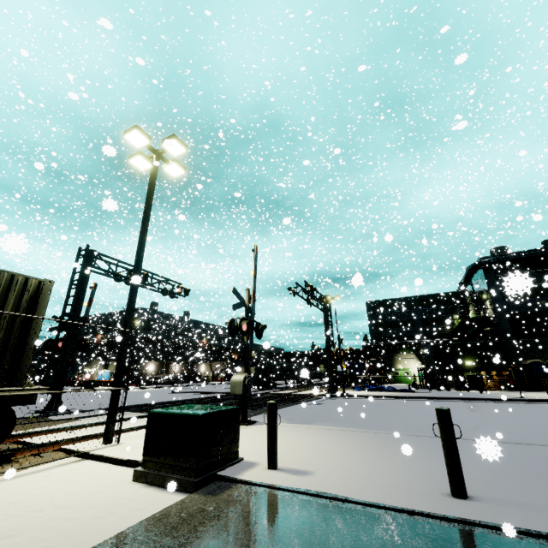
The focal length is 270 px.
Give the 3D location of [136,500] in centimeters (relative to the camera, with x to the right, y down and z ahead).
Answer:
(-217, 357, 432)

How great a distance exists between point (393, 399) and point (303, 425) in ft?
50.2

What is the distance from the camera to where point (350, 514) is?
3.66 metres

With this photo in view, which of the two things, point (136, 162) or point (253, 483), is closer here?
point (253, 483)

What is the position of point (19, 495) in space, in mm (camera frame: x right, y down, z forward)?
(-4224, 3670, 4543)

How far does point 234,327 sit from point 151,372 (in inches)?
2146

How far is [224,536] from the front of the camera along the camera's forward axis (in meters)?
3.18

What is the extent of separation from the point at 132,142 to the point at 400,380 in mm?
51533

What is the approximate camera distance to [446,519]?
137 inches

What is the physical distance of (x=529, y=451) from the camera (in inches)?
245

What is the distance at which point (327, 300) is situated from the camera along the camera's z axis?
2545 cm

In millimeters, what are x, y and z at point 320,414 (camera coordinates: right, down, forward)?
(2382, 7189, 13984)

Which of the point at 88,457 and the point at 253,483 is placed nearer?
the point at 253,483

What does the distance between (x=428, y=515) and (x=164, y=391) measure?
3682 centimetres

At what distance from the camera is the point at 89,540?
3.26 meters

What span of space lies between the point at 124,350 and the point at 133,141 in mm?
7327

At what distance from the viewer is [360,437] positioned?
7.79 metres

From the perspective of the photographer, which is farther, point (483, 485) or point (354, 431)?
point (354, 431)

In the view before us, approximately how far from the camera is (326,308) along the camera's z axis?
91.4 feet

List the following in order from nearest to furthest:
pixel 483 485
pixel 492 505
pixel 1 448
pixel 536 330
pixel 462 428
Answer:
pixel 492 505 < pixel 483 485 < pixel 1 448 < pixel 462 428 < pixel 536 330

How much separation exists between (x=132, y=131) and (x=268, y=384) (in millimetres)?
37687

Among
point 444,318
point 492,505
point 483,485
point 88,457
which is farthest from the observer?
point 444,318

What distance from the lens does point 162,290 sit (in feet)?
72.9
